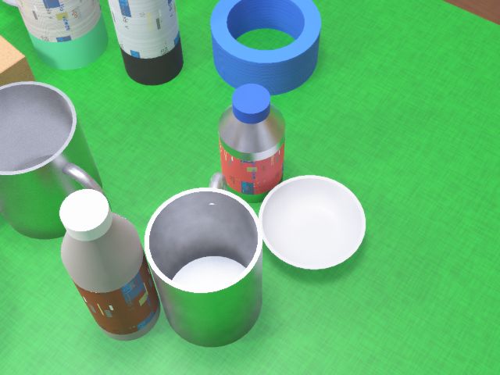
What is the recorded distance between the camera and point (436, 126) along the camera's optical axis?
0.657 metres

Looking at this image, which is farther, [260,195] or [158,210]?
[260,195]

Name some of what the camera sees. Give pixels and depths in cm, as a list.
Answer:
- mug (32, 143): 62.0 cm

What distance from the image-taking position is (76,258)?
44.4 cm

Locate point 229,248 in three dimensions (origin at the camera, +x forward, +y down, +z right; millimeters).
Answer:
(565, 50, -17)

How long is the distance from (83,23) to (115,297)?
1.006ft

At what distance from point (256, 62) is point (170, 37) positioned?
8.5 cm

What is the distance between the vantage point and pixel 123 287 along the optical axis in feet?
1.542

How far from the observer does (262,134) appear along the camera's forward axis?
0.543m

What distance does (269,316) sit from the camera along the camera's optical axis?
559 millimetres

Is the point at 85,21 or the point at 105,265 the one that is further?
the point at 85,21

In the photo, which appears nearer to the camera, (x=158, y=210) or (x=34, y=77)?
(x=158, y=210)

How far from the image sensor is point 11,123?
0.588 metres

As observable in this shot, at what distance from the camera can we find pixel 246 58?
64.2cm

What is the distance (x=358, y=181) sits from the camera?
626 millimetres

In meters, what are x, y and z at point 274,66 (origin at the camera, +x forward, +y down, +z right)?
(0.643, -0.114, 0.023)

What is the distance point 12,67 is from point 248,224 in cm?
30.6

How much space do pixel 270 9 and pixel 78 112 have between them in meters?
0.221
